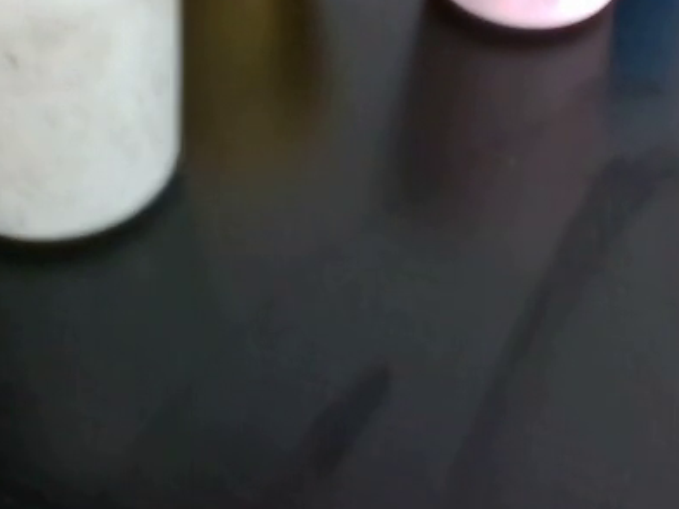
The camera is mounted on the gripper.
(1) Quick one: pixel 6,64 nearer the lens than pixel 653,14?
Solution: Yes.
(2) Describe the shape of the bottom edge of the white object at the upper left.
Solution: rounded, curving upward at the right
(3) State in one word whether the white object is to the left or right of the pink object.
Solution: left
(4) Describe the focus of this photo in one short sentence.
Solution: The photo is blurry, with soft edges and little fine detail.
